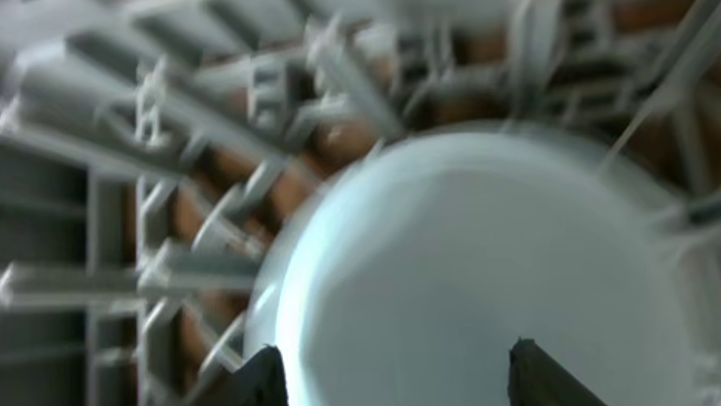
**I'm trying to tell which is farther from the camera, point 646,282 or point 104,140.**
Point 104,140 is farther.

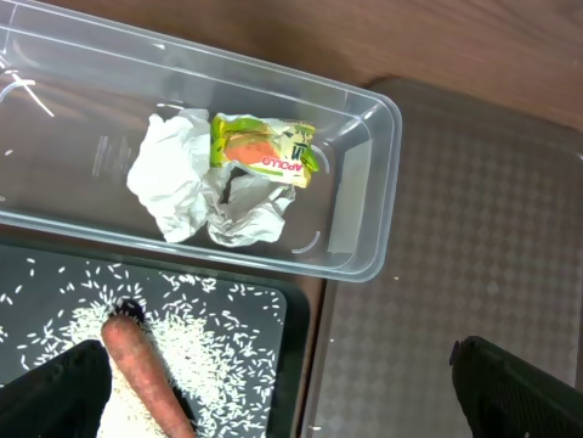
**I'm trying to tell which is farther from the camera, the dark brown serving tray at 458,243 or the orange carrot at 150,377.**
The dark brown serving tray is farther.

